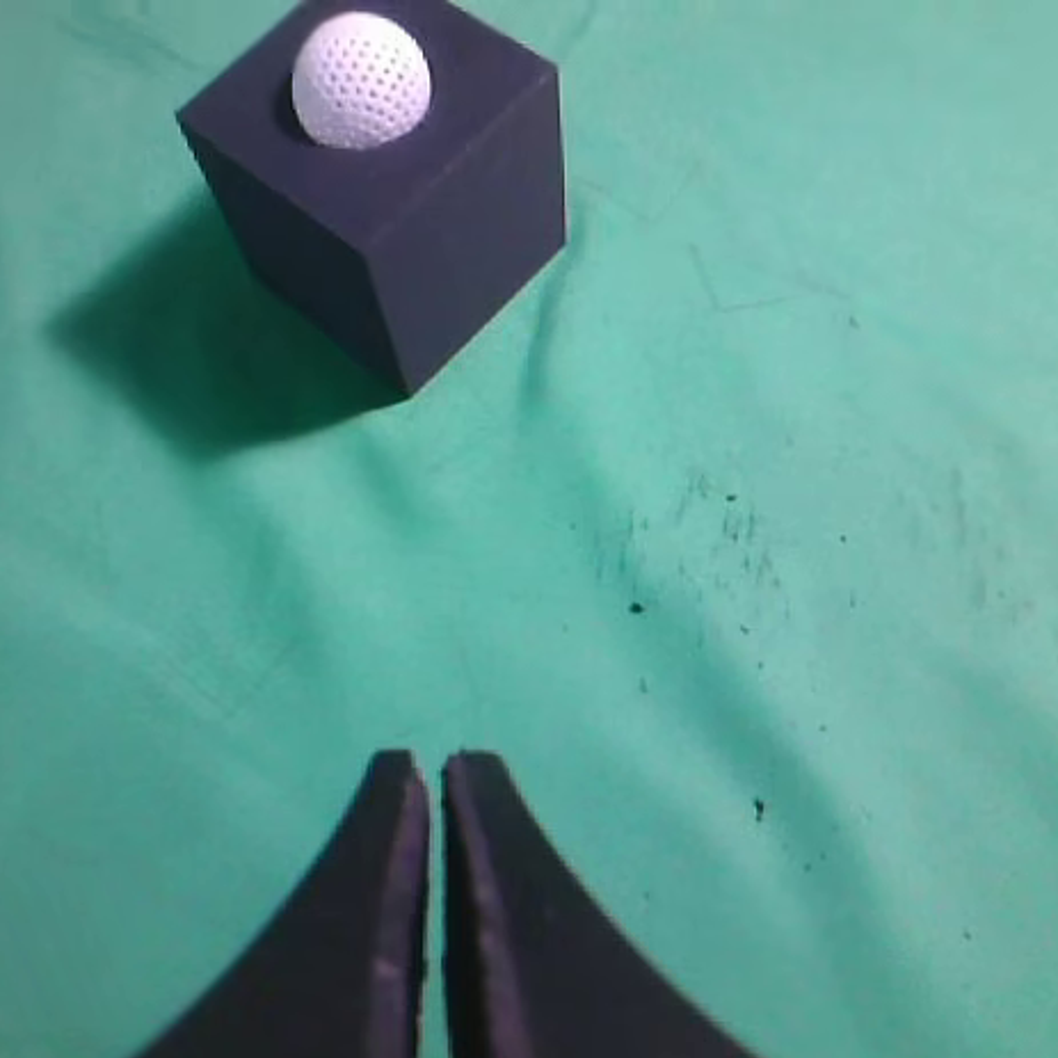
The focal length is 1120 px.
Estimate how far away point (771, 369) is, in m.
0.365
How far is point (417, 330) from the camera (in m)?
0.353
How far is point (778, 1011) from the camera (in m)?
0.288
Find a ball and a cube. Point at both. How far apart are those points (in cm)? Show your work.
Ball: at (362, 81), depth ≈ 31.4 cm
Cube: at (385, 195), depth ≈ 31.2 cm
Gap across the image ≈ 3.3 cm
Depth gap = 31.4 − 31.2 = 0.2 cm
Straight-line distance = √(gap across the image² + depth gap²) = √(3.3² + 0.2²) = 3.3 cm
